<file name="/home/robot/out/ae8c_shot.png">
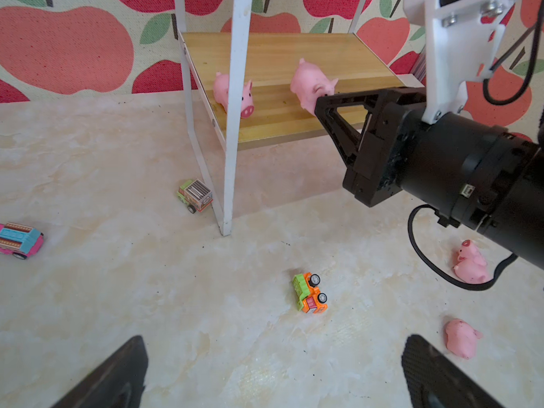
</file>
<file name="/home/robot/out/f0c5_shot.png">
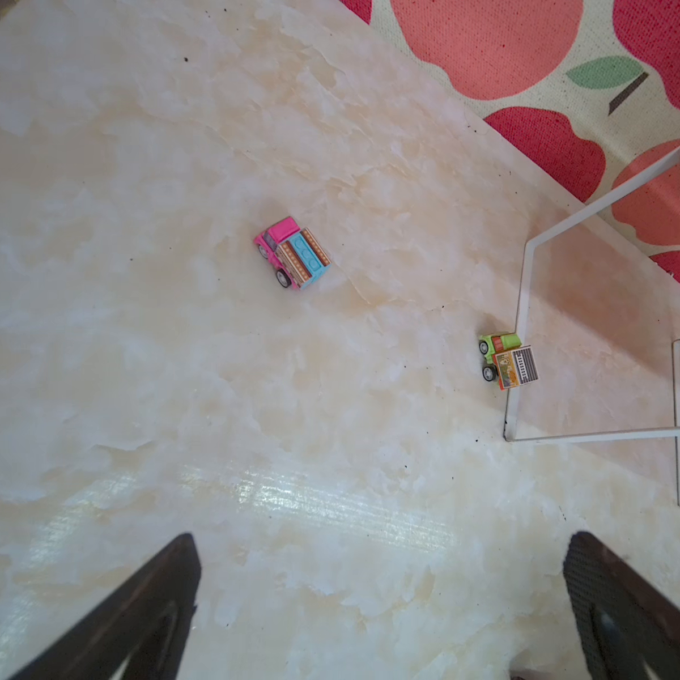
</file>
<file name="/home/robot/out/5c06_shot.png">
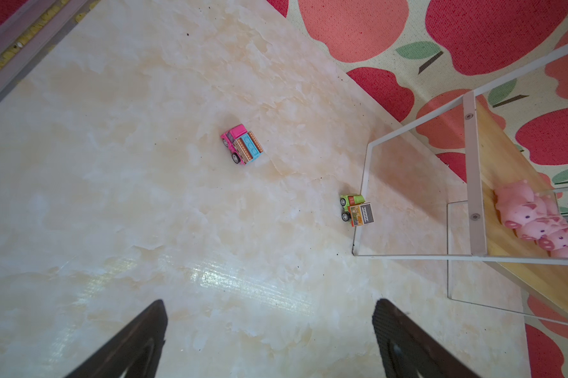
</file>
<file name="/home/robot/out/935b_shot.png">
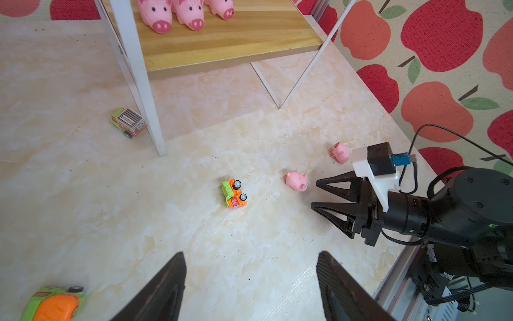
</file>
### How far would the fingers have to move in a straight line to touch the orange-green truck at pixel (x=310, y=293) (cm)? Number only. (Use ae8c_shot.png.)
24.7

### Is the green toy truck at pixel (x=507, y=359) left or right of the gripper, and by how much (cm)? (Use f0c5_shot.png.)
10.8 right

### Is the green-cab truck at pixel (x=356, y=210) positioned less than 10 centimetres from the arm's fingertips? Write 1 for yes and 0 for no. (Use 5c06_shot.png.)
0

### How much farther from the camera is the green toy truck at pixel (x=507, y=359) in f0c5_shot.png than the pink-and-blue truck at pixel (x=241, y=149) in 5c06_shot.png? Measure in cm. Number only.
7.4

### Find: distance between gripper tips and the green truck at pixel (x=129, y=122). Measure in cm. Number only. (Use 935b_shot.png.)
27.9

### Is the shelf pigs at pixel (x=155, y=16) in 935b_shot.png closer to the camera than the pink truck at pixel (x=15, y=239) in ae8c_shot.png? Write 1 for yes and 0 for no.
1

